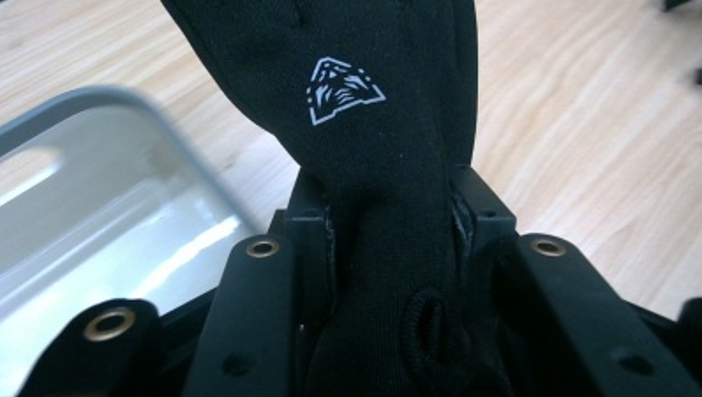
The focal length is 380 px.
<question>At what distance from the camera does the spot at pixel x=699, y=143 appear? Use cm.</question>
<answer>approx. 30.7 centimeters</answer>
<question>Is the distance from the camera to the spot at pixel x=634, y=154 greater than the distance to the spot at pixel x=268, y=293? Reply YES or NO.</question>
<answer>YES</answer>
<question>I'd like to know the distance between the spot at pixel x=699, y=143 and the spot at pixel x=163, y=53. Use cm.</question>
<answer>approx. 44.7 centimeters</answer>
<question>Could you tell me how far apart the spot at pixel x=634, y=154 and the spot at pixel x=688, y=265 really are? Use cm.</question>
<answer>approx. 9.0 centimeters</answer>
<question>The spot at pixel x=369, y=99 is how far from the spot at pixel x=113, y=293? Use cm.</question>
<answer>approx. 23.0 centimeters</answer>
